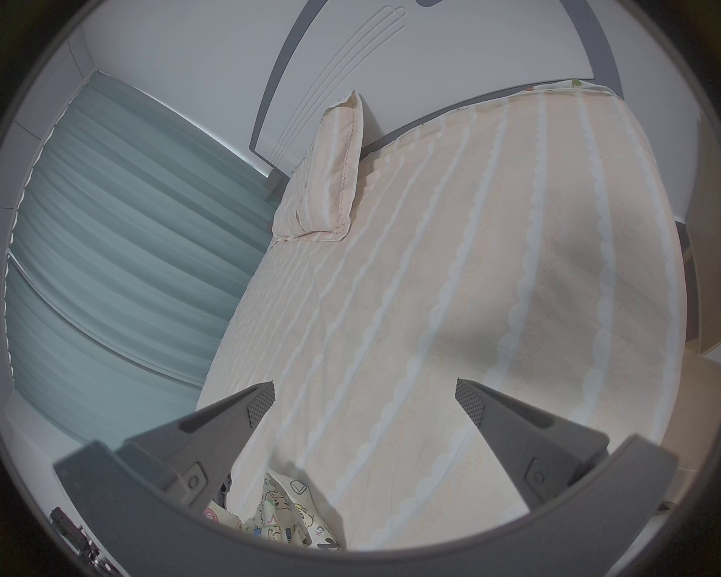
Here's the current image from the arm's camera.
<question>Which is farther away in this picture, the spot at [287, 262] or the spot at [408, 177]?
A. the spot at [408, 177] B. the spot at [287, 262]</question>
<answer>B</answer>
<question>Checking: how far is the spot at [320, 172] from my camera right now?
A. 22.7 cm B. 46.4 cm</question>
<answer>B</answer>
<question>Along the optical axis, what's the offset from the spot at [480, 209] to the spot at [306, 174]?
A. 23.4 cm B. 14.0 cm C. 39.0 cm D. 8.4 cm</question>
<answer>C</answer>
